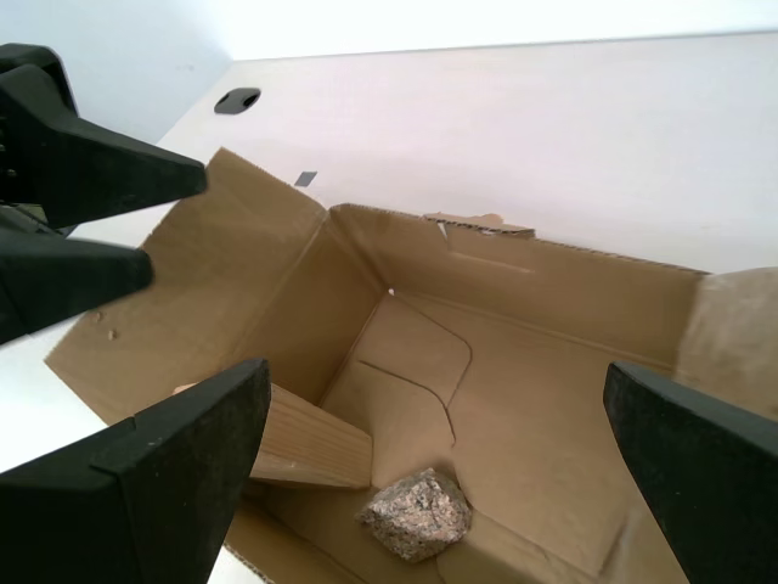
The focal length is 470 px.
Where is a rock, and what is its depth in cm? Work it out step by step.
Position in the image: (416, 515)
Opposite edges: (378, 541), (460, 490)
Apparent span = √((460 - 378)² + (541 - 490)²) = 97 px
True span ≈ 5.8 cm
Distance = focal length · true span / apparent span = 470 · 5.8 / 97 = 28.1 cm
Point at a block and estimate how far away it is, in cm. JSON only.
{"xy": [310, 449], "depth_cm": 25.8}
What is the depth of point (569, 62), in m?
0.48
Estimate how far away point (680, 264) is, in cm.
32.2
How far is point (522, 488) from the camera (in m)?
0.28
